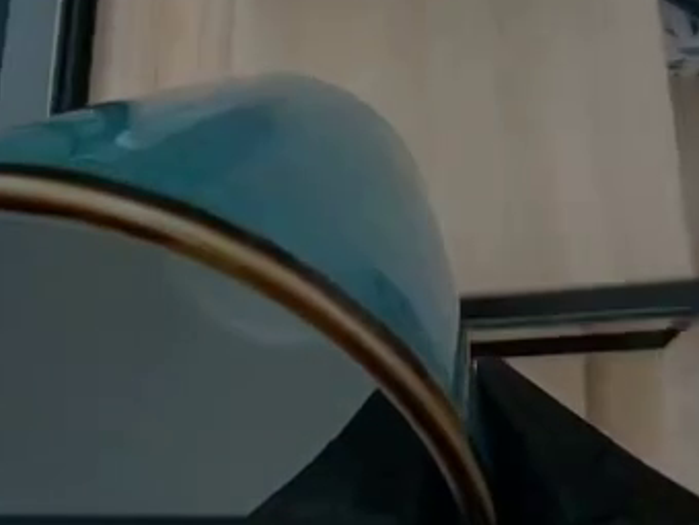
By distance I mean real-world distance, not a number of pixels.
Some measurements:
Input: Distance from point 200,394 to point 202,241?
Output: Approximately 9.2 cm.
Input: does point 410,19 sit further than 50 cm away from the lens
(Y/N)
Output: N
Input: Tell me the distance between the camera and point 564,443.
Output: 7.3 cm or so.
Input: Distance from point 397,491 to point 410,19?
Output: It's about 29.7 cm.
